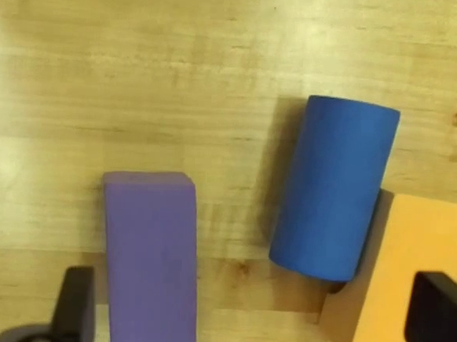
Input: To slide the blue cylinder located at (348,127) to the horizontal centre of the photo, which way should it move, right or left?
Output: Left
Input: If detections are sorted by top-left-origin y in ascending order, which comes first, the orange block located at (421,227) or the blue cylinder located at (348,127)?
Output: The blue cylinder
Input: If a scanner bar swept this photo starting at its right side, which would it pass over sooner, the blue cylinder located at (348,127) or the orange block located at (421,227)?
Output: The orange block
